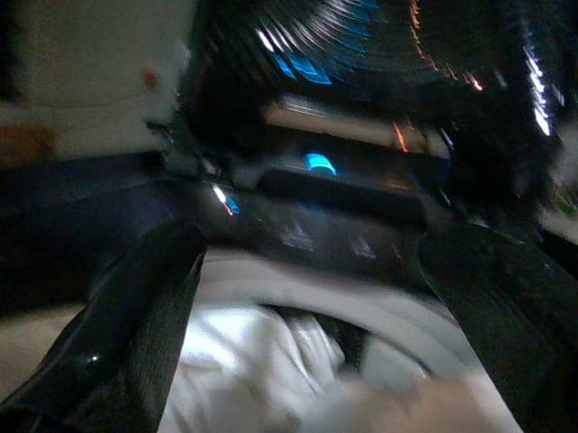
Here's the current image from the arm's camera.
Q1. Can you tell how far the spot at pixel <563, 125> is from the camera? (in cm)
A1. The depth is 39.3 centimetres.

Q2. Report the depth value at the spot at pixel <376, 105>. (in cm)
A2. Maybe 43.3 centimetres.

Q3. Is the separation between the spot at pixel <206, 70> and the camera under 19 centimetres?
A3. no

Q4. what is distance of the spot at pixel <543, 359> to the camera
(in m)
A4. The spot at pixel <543, 359> sits about 0.062 metres away.

